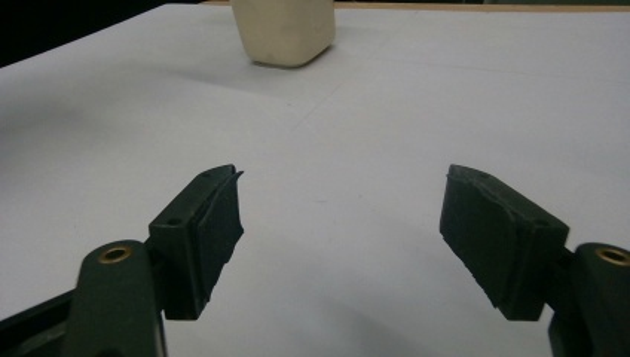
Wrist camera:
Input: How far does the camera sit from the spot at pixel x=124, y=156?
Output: 244 mm
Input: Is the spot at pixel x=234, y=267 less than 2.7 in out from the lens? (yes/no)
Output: no
